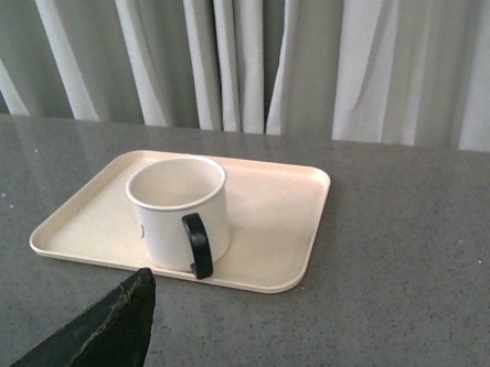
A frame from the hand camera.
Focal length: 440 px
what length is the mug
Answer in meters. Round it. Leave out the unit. 0.12
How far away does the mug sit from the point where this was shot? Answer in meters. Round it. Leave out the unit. 0.48
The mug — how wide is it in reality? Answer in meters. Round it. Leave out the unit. 0.08
